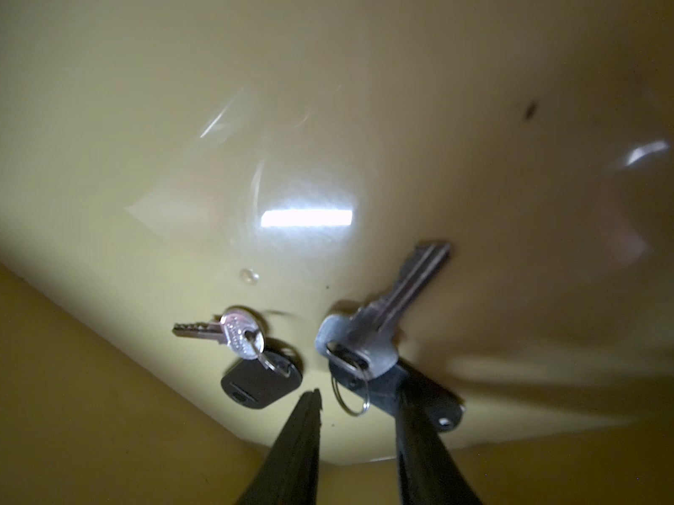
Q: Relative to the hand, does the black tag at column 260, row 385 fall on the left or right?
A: left
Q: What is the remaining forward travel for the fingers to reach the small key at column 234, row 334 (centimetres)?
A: around 1.5cm
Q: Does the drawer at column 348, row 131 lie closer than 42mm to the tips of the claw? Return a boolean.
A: false
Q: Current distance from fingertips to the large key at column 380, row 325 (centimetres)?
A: around 3.4cm
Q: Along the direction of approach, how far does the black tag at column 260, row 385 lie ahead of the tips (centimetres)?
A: around 1.7cm
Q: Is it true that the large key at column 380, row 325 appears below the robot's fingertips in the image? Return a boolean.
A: false
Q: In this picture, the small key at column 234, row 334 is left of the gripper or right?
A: left
